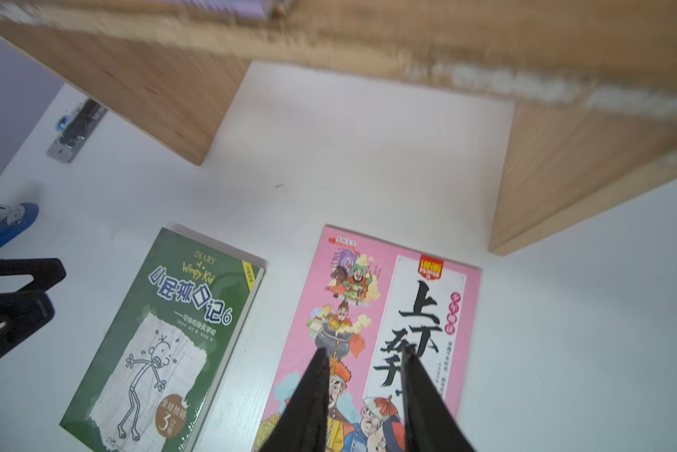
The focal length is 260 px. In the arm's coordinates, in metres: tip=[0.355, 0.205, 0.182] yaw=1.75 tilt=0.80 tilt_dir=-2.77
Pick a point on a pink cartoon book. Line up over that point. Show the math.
Pink cartoon book: pixel (385, 298)
Spot straight below the gripper: (396, 328)
Offset right in the image ≈ -0.010 m
Offset up in the image ≈ 0.027 m
Image right, in the arm's axes = (cos(yaw), sin(yaw)) = (cos(1.75), sin(1.75)) = (-0.178, 0.984)
Image up, in the arm's axes = (-sin(yaw), cos(yaw)) = (-0.984, -0.178)
Move = offset right * image right + offset up * image up = -0.010 * (-0.178, 0.984) + 0.027 * (-0.984, -0.178) = (-0.025, -0.015) m
Target = tip + move = (0.355, 0.205) + (-0.025, -0.015) = (0.330, 0.190) m
Length of the move = sqrt((-0.025)^2 + (-0.015)^2) = 0.029 m
Lined up before the move (within 0.02 m)? 0.029 >= 0.02, so no
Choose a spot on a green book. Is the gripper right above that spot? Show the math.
Green book: pixel (140, 402)
Spot straight below the gripper: (396, 328)
Offset right in the image ≈ -0.266 m
Offset up in the image ≈ -0.072 m
Image right, in the arm's axes = (cos(yaw), sin(yaw)) = (cos(1.75), sin(1.75)) = (-0.178, 0.984)
Image up, in the arm's axes = (-sin(yaw), cos(yaw)) = (-0.984, -0.178)
Move = offset right * image right + offset up * image up = -0.266 * (-0.178, 0.984) + (-0.072) * (-0.984, -0.178) = (0.118, -0.249) m
Target = tip + move = (0.355, 0.205) + (0.118, -0.249) = (0.473, -0.044) m
Length of the move = sqrt(0.118^2 + (-0.249)^2) = 0.276 m
Lined up (within 0.02 m)? 0.276 >= 0.02, so no
